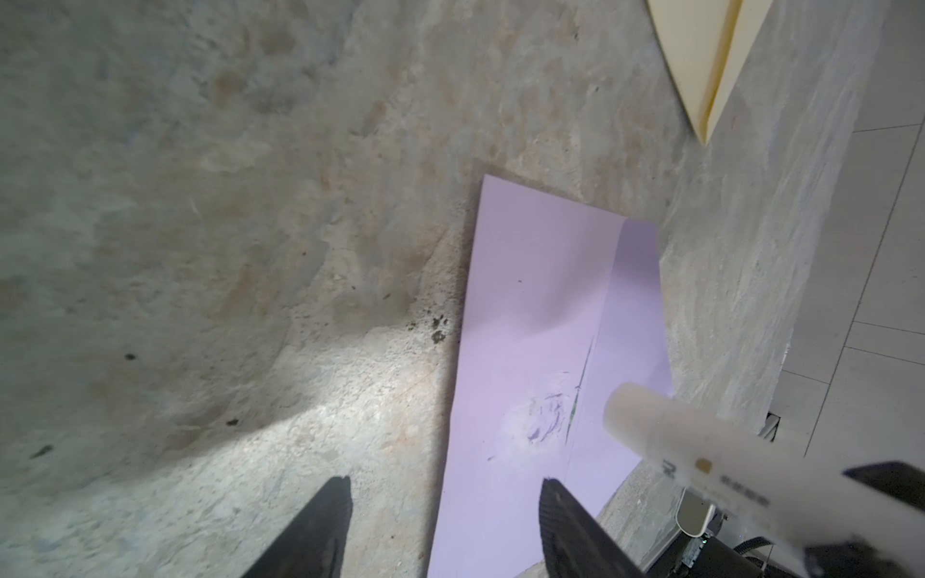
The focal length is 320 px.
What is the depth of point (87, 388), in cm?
8.2
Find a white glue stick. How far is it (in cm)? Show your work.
Position in the image: (814, 508)
Endpoints: (751, 520), (783, 451)
Apparent size = sqrt((783 - 751)**2 + (520 - 451)**2) = 76 px
Actual size ~ 2.0 cm
Distance from the camera = focal length * actual size / apparent size = 320 * 2.0 / 76 = 8.4 cm
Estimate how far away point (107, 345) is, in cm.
8.2
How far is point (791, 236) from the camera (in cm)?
36.6
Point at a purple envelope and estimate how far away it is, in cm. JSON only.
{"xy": [563, 318], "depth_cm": 17.5}
